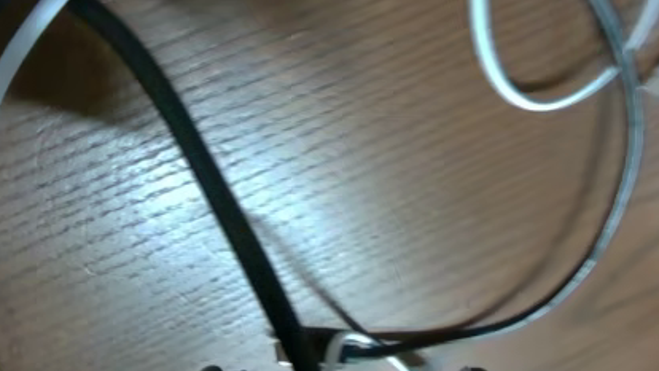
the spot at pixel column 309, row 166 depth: 143 mm
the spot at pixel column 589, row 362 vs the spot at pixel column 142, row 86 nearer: the spot at pixel column 142, row 86
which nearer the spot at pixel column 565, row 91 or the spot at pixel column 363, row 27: the spot at pixel column 363, row 27
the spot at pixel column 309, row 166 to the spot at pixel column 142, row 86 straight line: 48 mm
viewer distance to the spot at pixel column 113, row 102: 117 mm
